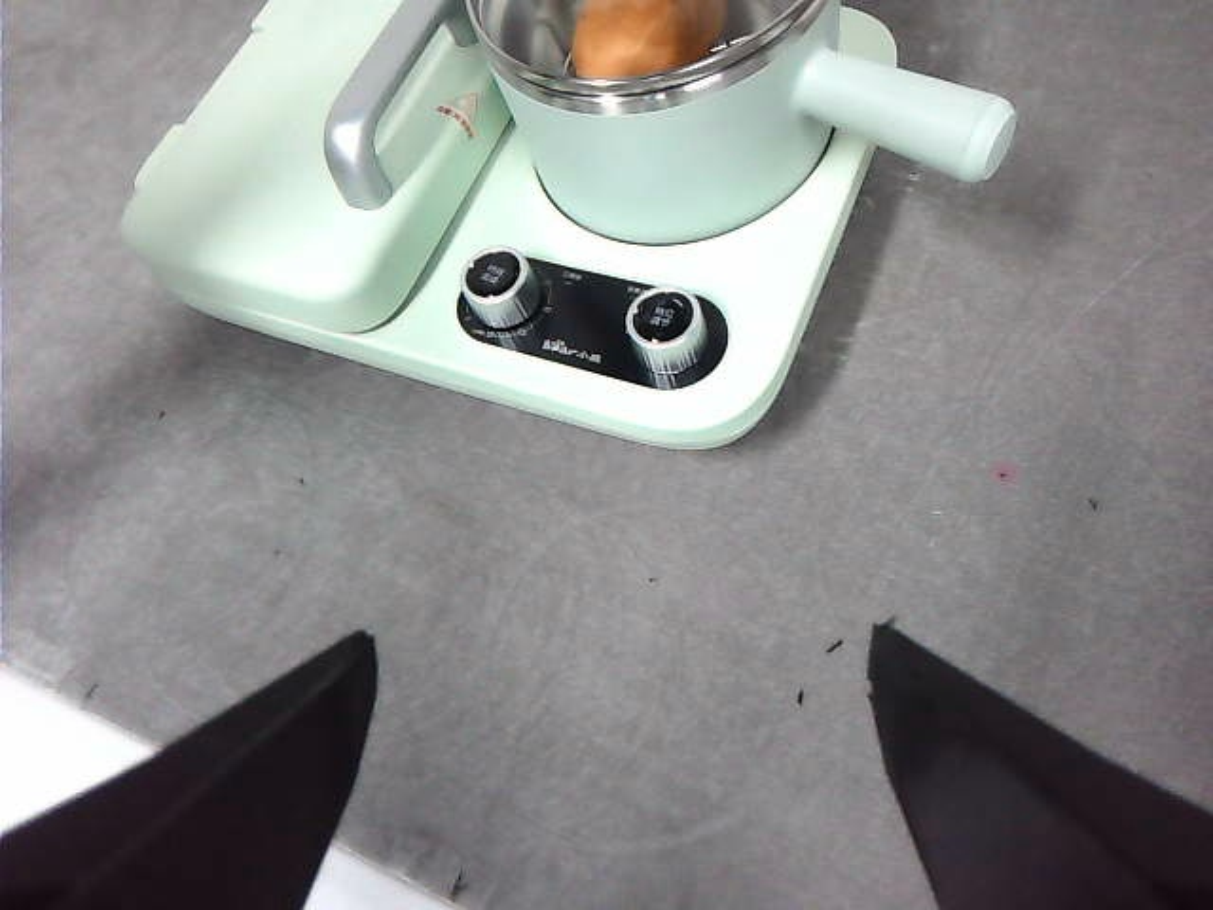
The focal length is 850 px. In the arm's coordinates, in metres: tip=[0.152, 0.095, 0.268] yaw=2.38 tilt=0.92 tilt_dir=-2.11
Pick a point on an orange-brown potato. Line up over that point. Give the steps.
Orange-brown potato: pixel (626, 38)
Spot straight below the gripper: (793, 838)
Offset right in the picture ≈ -0.029 m
Offset up in the picture ≈ 0.290 m
Picture right, in the arm's axes = (cos(yaw), sin(yaw)) = (cos(2.38), sin(2.38)) = (-0.724, 0.690)
Picture up, in the arm's axes = (-sin(yaw), cos(yaw)) = (-0.690, -0.724)
Move = offset right × picture right + offset up × picture up = -0.029 × (-0.724, 0.690) + 0.290 × (-0.690, -0.724) = (-0.179, -0.230) m
Target = tip + move = (0.152, 0.095) + (-0.179, -0.230) = (-0.027, -0.135) m
Length of the move = √((-0.179)² + (-0.230)²) = 0.291 m
Lined up already (within 0.02 m)? 0.291 ≥ 0.02, so no
